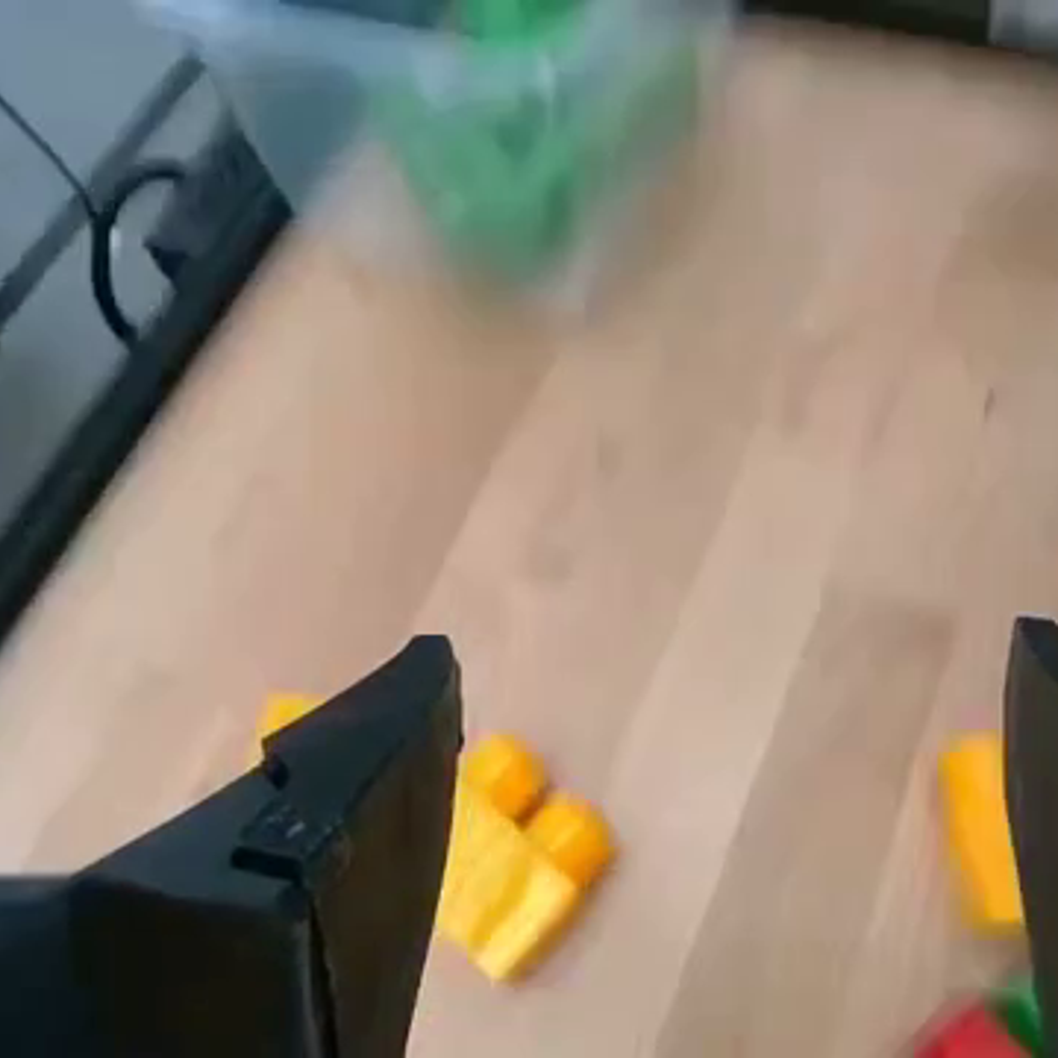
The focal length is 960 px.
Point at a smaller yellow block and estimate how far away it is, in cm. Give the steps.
Pixel: (971, 768)
Edges: (968, 739), (990, 929)
Span in the image = √((990 − 968)² + (929 − 739)²) = 191 px
Physical span ≈ 5.5 cm
Depth = focal length × physical span ÷ span in the image = 960 × 5.5 ÷ 191 = 27.6 cm
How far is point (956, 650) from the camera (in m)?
0.336
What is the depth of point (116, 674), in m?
0.378
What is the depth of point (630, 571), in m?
0.366
